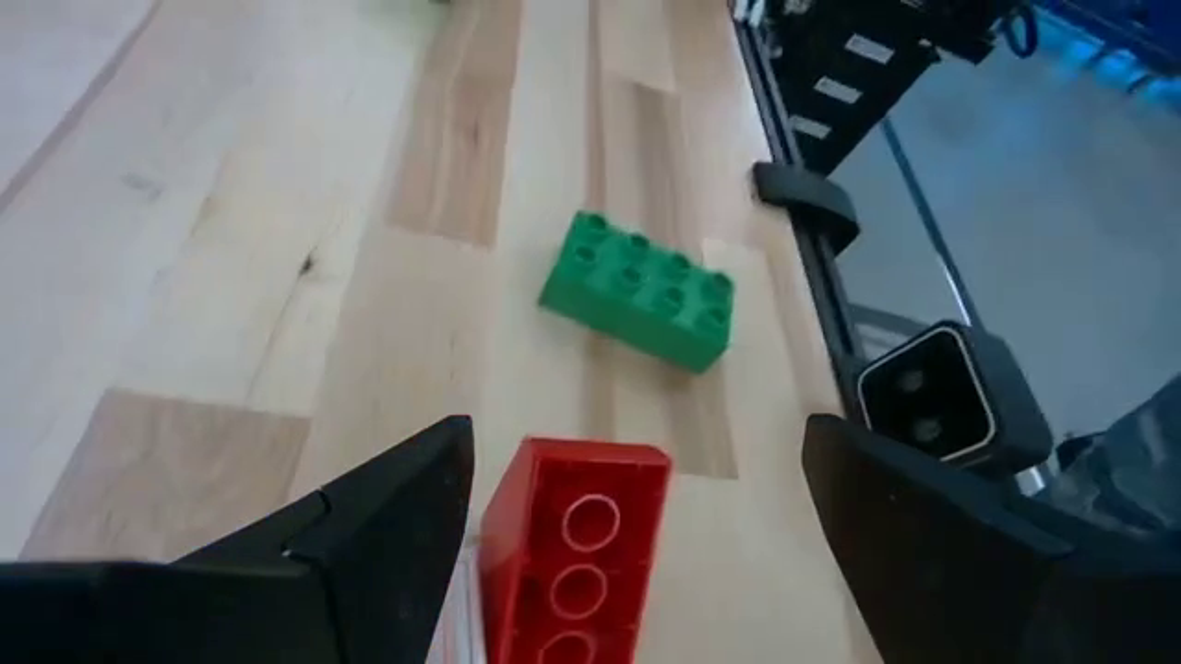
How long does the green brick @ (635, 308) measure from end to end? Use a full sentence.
The real-world length of the green brick @ (635, 308) comes to approximately 0.062 m.
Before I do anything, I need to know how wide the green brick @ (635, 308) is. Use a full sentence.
Side to side, the width of the green brick @ (635, 308) is about 0.037 m.
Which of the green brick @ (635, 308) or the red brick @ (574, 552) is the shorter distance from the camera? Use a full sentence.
Depth-wise, of the green brick @ (635, 308) and the red brick @ (574, 552), the nearer is the red brick.
